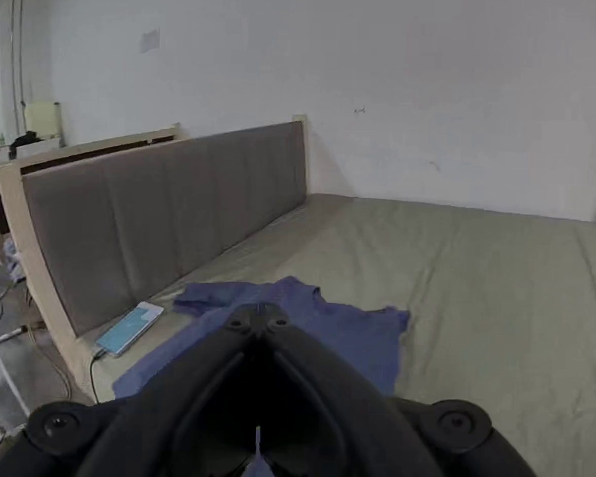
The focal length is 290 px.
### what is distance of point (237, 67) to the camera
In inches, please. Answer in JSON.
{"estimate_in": 51.0}

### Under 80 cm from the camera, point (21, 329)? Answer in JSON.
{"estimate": false}

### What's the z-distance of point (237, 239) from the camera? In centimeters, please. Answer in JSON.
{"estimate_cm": 91.8}

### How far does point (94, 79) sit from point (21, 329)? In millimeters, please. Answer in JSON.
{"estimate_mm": 2248}

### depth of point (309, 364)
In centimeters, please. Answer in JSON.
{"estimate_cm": 7.9}

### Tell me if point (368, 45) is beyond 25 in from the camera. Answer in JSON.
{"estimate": true}

